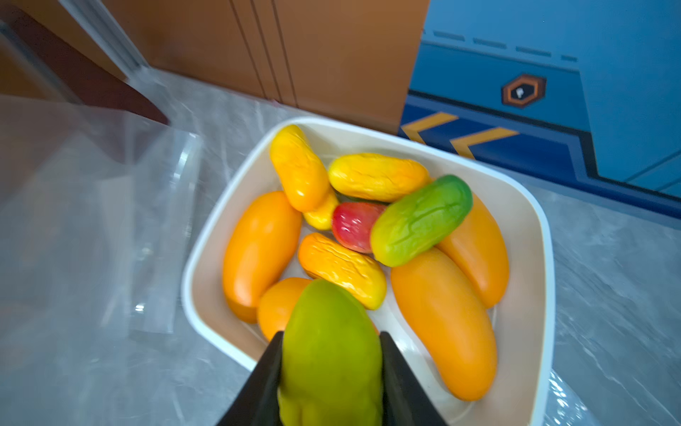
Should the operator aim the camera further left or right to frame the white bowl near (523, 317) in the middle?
right

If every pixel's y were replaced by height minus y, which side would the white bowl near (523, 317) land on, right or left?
right

